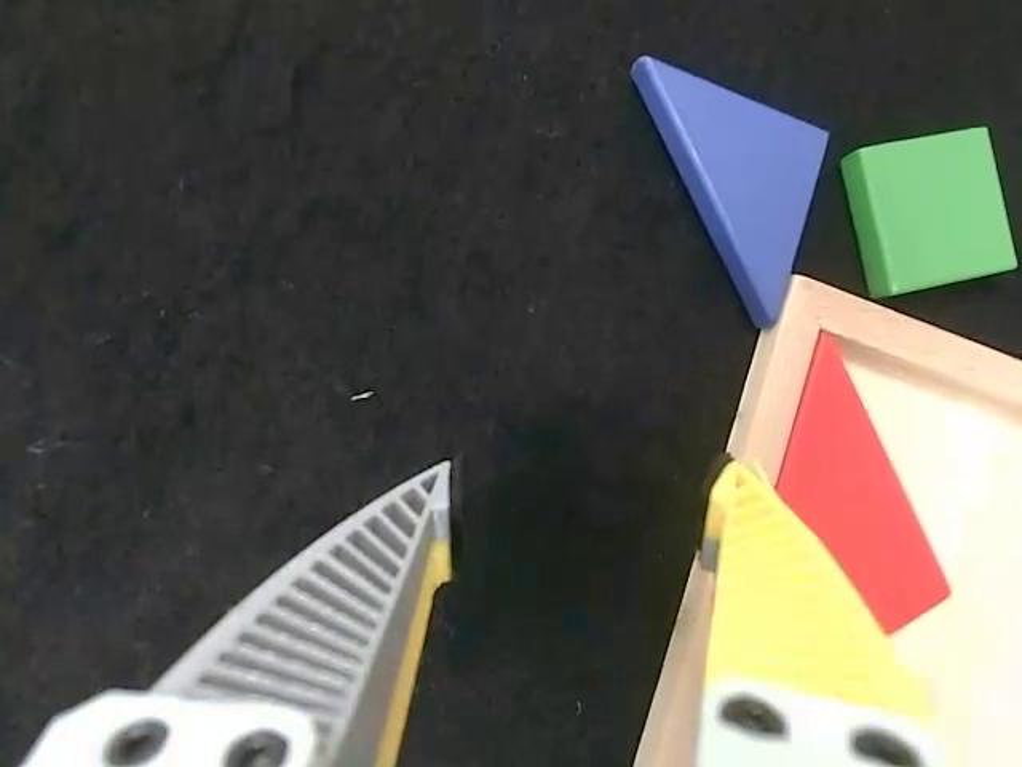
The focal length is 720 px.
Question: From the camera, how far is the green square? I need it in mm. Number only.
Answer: 168

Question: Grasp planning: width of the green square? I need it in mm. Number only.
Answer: 36

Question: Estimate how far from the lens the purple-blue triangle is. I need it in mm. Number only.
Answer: 164

